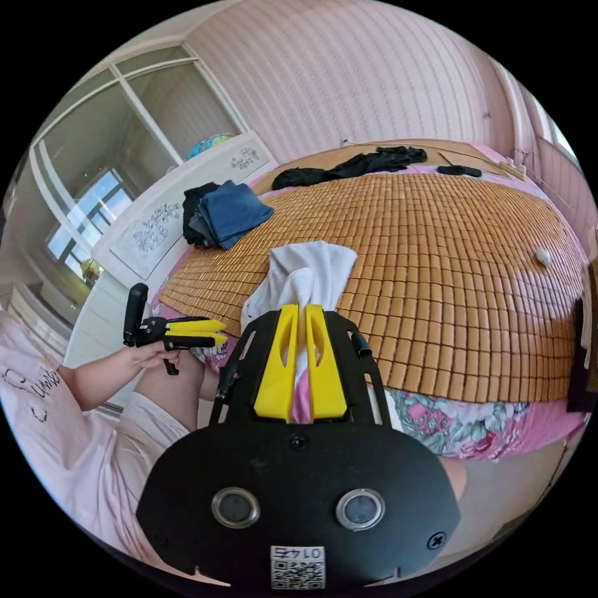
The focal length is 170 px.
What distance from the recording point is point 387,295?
0.333 meters

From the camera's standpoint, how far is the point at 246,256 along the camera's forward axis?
647mm

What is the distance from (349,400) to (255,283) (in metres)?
0.506

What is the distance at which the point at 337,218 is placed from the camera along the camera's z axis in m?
0.562

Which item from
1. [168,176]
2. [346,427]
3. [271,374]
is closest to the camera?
[346,427]

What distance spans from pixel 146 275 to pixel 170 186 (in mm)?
696

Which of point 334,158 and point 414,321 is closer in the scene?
point 414,321

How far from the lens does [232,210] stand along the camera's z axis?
725 mm

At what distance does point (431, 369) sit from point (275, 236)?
64.5cm

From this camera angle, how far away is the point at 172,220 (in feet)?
3.337

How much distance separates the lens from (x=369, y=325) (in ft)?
1.037

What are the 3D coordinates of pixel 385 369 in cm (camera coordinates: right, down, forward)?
(14.2, 11.1, 26.2)

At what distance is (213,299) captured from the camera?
58.0 cm

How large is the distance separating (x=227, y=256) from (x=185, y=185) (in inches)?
38.08

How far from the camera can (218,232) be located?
706mm

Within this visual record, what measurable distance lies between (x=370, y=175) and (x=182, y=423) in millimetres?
1194

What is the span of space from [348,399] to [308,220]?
0.666 m

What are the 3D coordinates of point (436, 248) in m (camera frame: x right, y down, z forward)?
(0.332, -0.133, 0.337)

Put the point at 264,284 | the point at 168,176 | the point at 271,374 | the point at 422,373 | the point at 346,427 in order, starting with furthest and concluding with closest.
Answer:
the point at 168,176
the point at 264,284
the point at 422,373
the point at 271,374
the point at 346,427

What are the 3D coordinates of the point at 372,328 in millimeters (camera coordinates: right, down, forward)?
(135, 47, 313)

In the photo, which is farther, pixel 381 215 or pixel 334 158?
pixel 334 158

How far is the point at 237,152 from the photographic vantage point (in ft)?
4.102

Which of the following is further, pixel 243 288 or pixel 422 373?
pixel 243 288
